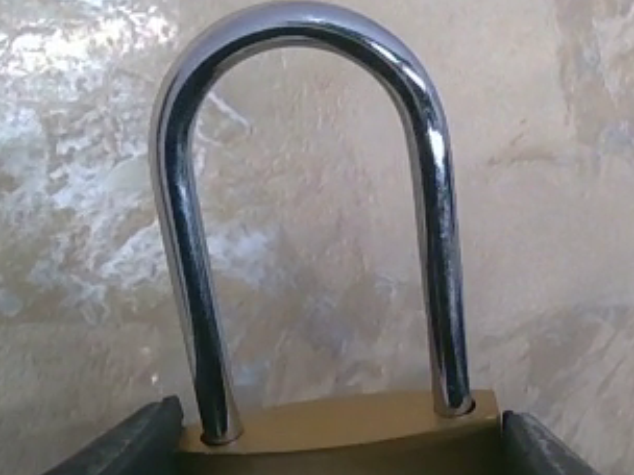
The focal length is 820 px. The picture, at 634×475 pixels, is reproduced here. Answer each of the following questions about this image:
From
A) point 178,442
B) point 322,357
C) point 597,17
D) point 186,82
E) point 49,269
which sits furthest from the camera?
point 597,17

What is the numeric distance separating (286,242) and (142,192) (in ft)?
0.137

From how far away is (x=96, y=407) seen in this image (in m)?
0.189

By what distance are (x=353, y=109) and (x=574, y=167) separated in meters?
0.101

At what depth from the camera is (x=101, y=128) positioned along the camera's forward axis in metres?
0.189

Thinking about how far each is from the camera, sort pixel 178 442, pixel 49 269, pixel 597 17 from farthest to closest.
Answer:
1. pixel 597 17
2. pixel 49 269
3. pixel 178 442

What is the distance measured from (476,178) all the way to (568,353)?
0.259ft

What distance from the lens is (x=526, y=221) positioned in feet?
0.894

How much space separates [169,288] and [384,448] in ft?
0.277

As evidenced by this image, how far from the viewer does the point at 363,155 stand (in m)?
0.232

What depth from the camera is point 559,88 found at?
0.281m

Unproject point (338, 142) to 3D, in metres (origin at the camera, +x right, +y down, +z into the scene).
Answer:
(0.006, -0.026, 0.227)

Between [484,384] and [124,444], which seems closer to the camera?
[124,444]

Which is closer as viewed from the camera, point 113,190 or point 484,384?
point 113,190

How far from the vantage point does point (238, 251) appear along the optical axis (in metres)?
0.210

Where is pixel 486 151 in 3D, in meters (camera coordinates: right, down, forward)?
(0.055, -0.028, 0.261)

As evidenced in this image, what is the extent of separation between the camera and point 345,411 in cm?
14.2

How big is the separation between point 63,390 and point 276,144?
80mm

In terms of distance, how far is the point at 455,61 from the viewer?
9.90 inches

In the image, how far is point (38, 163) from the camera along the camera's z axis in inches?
7.14

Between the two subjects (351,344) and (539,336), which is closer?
(351,344)

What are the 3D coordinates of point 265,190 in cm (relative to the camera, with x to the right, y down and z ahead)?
(-1.3, -1.2, 21.4)

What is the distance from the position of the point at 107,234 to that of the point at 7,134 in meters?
0.030
